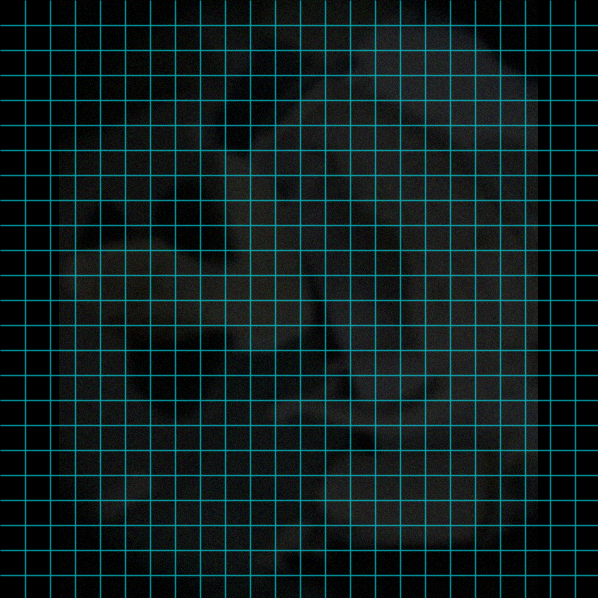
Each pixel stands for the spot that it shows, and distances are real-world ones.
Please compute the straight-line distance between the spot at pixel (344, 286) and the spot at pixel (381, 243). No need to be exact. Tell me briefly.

27cm or so.

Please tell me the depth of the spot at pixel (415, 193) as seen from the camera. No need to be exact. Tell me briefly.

The camera is 17cm from the spot at pixel (415, 193).

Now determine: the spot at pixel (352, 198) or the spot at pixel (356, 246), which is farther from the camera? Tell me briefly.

The spot at pixel (356, 246) lies farther out.

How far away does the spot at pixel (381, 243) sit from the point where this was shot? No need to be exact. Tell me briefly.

Roughly 57cm.

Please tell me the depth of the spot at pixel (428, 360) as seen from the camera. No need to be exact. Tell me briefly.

I'd say 16cm.

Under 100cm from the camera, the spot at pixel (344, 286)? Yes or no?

yes

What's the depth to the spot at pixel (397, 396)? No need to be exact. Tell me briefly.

It's 55cm away.

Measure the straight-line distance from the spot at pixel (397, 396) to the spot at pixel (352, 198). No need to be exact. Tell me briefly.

About 85cm.

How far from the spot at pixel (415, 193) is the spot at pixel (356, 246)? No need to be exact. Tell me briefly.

Approximately 50cm.

